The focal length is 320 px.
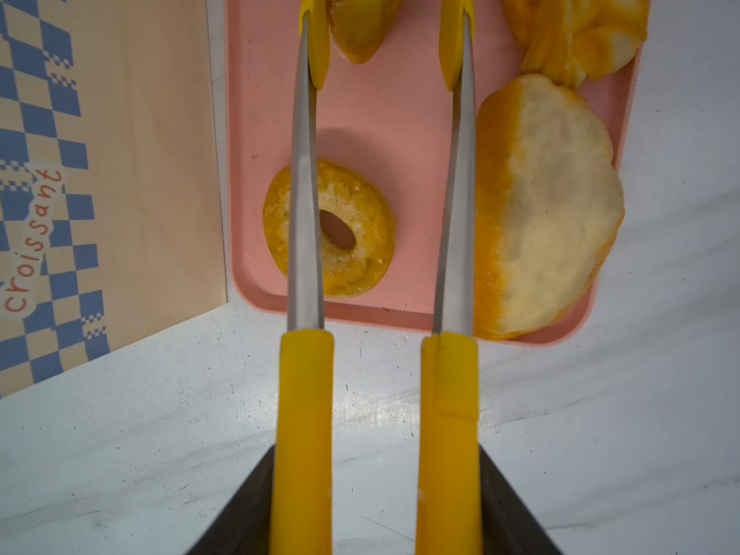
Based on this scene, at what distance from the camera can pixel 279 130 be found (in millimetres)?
246

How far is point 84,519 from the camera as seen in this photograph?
35.7 centimetres

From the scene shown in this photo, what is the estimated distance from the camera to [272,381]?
0.933 ft

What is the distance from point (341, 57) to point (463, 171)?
196 mm

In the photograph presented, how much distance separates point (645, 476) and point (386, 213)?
10.56 inches

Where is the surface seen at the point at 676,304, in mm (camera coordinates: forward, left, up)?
(215, -211, -17)

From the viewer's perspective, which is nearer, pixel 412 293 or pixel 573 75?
pixel 573 75

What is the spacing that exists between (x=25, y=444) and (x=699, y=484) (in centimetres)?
63.6

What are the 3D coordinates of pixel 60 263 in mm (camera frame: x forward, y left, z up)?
(158, 151, 6)

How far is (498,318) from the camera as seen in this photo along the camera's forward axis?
19.0cm

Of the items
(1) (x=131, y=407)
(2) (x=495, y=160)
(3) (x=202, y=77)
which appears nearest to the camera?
(2) (x=495, y=160)

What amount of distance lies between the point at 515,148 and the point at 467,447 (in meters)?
0.146

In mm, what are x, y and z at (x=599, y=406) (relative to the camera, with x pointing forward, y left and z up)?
(235, -172, -90)

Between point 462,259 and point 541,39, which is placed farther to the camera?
point 541,39

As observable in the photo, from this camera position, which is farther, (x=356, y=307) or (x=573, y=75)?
(x=356, y=307)

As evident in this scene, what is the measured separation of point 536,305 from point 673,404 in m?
0.148

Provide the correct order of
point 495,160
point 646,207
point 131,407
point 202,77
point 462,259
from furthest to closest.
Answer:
1. point 131,407
2. point 202,77
3. point 646,207
4. point 495,160
5. point 462,259

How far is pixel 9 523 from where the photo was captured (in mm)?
381

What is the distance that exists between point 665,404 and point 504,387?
11.1 centimetres

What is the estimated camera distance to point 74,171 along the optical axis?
16.2 cm

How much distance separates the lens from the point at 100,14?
169mm

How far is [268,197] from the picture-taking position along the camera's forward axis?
222 mm

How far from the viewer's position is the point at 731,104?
193 millimetres
